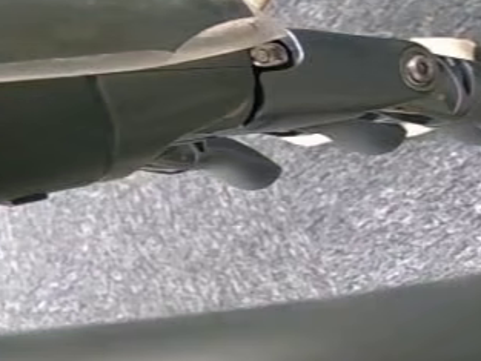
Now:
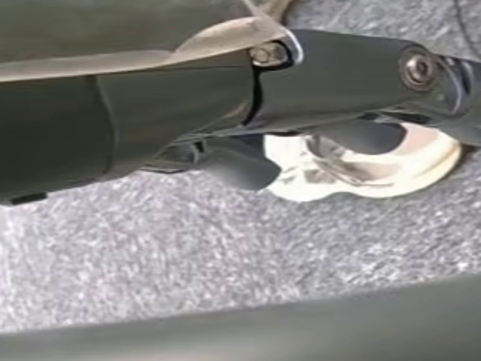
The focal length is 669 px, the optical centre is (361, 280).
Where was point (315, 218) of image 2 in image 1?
[324, 163]
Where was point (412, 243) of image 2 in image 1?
[426, 186]
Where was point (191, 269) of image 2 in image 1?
[196, 218]
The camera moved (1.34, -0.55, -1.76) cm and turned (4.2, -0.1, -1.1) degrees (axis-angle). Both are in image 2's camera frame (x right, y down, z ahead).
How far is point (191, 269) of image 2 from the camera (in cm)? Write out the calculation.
Match in image 1: (196, 218)
Lens distortion: small
Corrected for the turn = (196, 218) rotated by (-4.2, 0.1, 1.1) degrees = (199, 264)
Shift in x = 199 − 191 = 8 px, too small to triangulate
Depth by eye ≈ 84.2 cm
